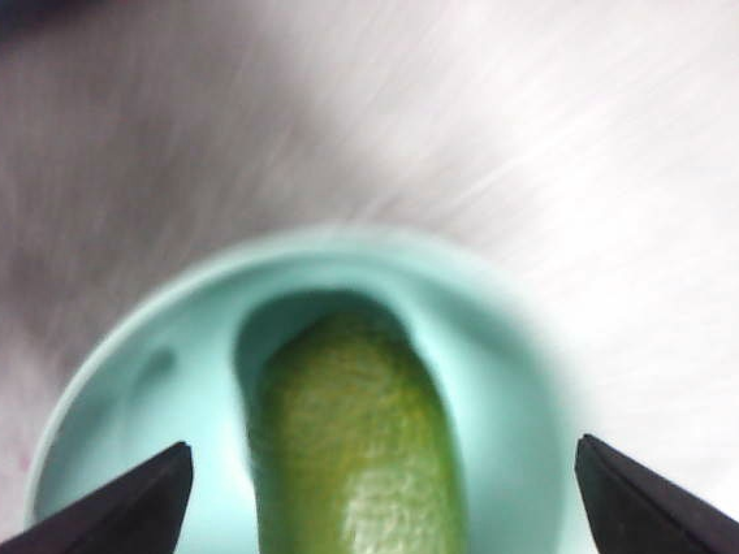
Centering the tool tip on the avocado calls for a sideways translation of 0.8 centimeters to the left.
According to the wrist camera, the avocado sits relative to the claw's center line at 1.6 centimeters down.
